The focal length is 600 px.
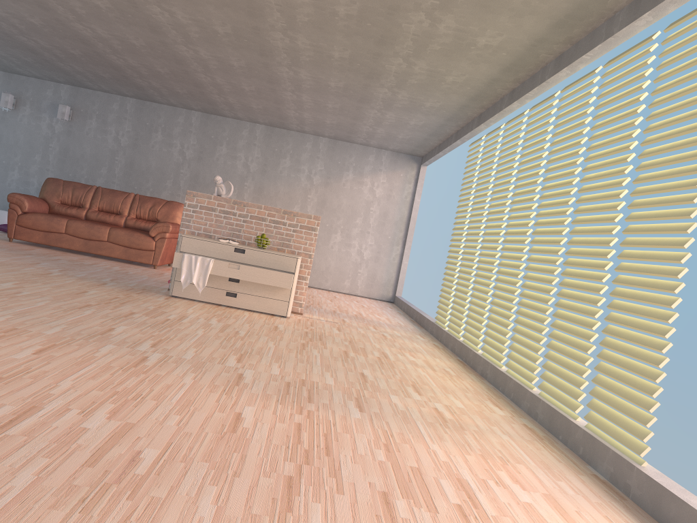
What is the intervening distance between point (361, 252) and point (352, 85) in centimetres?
406

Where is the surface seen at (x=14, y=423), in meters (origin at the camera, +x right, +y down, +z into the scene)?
(-1.15, 0.56, 2.08)

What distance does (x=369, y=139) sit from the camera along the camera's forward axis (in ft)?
30.4

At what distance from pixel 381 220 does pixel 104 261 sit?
172 inches

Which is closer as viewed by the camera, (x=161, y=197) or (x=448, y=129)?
(x=448, y=129)

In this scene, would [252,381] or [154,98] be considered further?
[154,98]

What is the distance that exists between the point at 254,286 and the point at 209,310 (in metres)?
0.55

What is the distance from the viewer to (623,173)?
10.4 feet

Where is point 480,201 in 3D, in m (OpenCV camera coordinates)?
(1.30, -0.59, 5.93)

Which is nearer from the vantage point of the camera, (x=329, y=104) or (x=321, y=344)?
(x=321, y=344)

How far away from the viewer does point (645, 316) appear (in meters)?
2.72

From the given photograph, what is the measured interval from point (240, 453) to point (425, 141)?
6.98m

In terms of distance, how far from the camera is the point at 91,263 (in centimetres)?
731

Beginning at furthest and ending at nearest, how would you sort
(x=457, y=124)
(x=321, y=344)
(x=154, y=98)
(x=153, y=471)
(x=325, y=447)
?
1. (x=154, y=98)
2. (x=457, y=124)
3. (x=321, y=344)
4. (x=325, y=447)
5. (x=153, y=471)

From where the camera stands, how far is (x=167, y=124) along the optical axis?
32.0ft

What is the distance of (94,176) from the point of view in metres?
9.73

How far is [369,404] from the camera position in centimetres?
326

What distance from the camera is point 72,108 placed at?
31.7 feet

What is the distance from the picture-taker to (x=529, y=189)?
4.61 m

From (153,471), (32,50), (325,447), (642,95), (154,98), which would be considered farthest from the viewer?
(154,98)

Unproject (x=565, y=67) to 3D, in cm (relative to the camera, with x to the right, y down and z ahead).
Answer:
(152, -136, 424)

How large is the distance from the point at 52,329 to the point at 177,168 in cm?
662

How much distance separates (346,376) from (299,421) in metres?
1.11
